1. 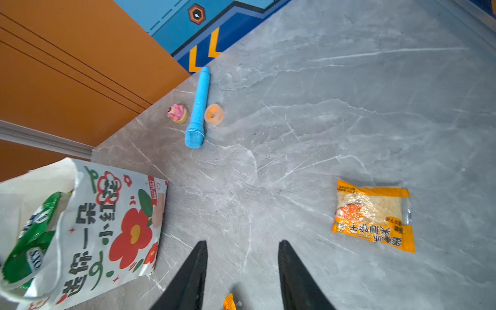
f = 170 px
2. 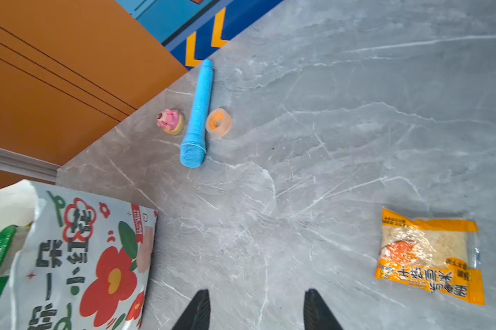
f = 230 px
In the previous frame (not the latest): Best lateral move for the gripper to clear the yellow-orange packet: left.
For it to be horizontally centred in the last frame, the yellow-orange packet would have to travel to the left.
